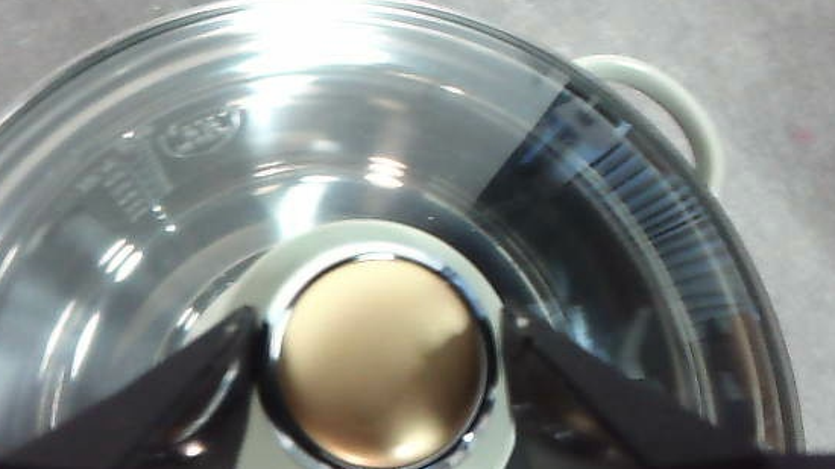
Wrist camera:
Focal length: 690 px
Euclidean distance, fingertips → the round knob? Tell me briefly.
0.013 meters.

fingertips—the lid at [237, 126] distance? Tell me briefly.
0.094 meters from the fingertips.

